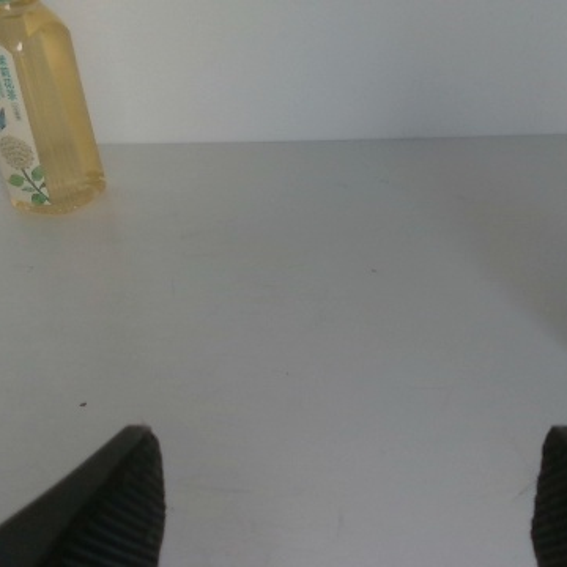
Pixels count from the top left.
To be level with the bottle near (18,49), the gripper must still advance 39.0 centimeters.
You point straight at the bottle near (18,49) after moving 20.1 centimeters to the left and 5.1 centimeters up.
